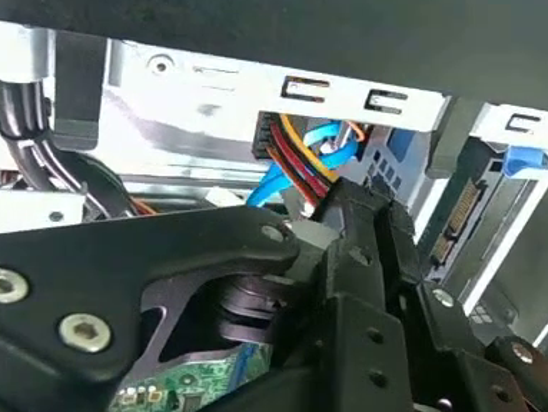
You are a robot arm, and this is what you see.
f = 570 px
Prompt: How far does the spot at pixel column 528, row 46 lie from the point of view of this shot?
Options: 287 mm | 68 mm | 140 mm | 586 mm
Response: 140 mm

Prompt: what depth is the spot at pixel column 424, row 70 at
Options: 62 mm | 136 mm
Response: 136 mm

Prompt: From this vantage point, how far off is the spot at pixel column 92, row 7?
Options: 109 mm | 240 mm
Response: 109 mm

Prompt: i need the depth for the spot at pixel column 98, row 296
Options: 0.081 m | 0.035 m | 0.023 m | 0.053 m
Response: 0.081 m

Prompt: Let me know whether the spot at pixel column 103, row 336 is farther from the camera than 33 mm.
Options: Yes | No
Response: Yes

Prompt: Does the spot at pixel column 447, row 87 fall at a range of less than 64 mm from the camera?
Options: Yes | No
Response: No

